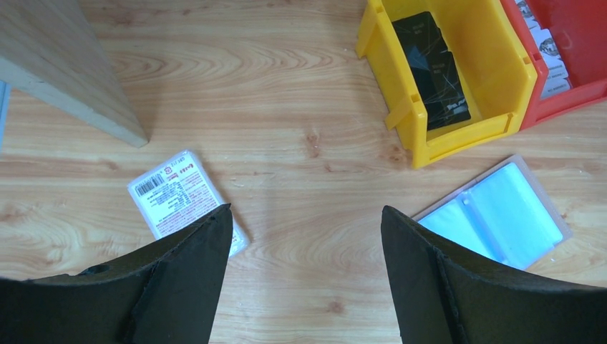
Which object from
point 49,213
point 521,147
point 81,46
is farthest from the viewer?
point 521,147

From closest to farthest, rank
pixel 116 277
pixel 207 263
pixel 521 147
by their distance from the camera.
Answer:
pixel 116 277 → pixel 207 263 → pixel 521 147

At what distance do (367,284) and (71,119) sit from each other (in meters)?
0.355

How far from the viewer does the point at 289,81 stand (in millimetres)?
343

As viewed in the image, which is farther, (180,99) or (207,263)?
(180,99)

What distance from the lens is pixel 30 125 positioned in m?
0.320

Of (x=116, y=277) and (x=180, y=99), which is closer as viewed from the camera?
(x=116, y=277)

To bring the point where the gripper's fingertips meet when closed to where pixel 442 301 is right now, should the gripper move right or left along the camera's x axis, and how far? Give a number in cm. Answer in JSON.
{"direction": "right", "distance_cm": 3.7}

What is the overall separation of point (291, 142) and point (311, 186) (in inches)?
2.05

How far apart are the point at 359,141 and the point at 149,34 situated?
0.864 ft

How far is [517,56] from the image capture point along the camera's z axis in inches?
10.88

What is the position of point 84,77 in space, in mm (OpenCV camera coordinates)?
(-180, -79, 245)

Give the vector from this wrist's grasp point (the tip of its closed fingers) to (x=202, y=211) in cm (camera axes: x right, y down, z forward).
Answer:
(-9.8, 1.7, 13.9)

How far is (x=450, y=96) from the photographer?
1.120 ft

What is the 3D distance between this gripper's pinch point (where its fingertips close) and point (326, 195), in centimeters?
17.7

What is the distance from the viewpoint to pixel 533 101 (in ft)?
0.958

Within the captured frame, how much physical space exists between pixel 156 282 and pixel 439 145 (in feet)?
0.923

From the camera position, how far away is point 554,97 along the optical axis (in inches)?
12.11

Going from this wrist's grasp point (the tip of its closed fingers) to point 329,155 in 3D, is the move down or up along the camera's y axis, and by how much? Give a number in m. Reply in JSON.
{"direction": "up", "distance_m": 0.038}

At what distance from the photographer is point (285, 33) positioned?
0.352 meters

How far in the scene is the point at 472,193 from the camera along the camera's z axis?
32.6 centimetres

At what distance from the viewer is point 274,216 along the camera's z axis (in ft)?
1.046

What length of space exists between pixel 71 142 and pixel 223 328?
24.7 cm

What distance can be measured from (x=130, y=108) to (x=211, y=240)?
273mm

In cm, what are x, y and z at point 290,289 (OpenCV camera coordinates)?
(-1.9, 11.3, 30.8)

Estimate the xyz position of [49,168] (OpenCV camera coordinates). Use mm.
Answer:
(-267, -7, 314)

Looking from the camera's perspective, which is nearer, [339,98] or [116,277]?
[116,277]
